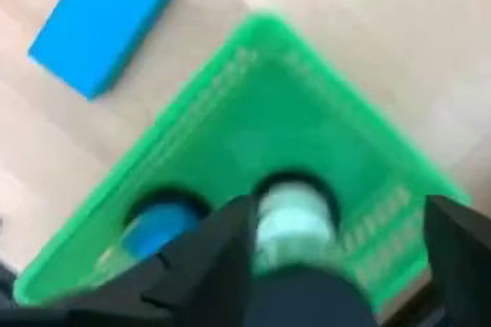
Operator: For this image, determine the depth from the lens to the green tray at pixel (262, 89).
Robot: 22.7 cm.
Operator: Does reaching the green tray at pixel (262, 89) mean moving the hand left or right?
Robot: Left.
